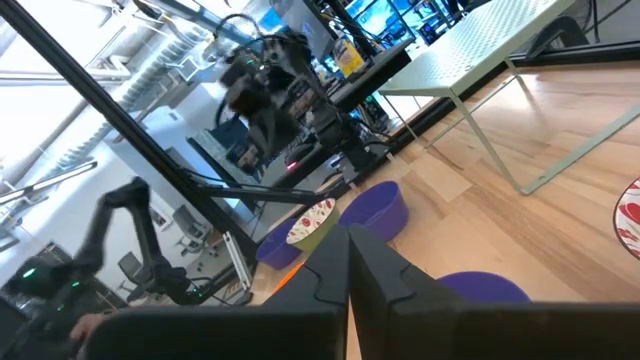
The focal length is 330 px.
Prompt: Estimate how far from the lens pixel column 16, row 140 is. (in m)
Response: 3.421m.

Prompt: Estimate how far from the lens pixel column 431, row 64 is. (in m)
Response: 0.469m.

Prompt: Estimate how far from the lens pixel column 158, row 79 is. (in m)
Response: 3.829m.

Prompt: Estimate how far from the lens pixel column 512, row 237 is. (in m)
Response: 0.331m.

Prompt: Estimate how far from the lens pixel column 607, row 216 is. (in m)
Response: 0.277m.

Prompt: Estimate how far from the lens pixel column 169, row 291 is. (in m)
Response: 0.849m.

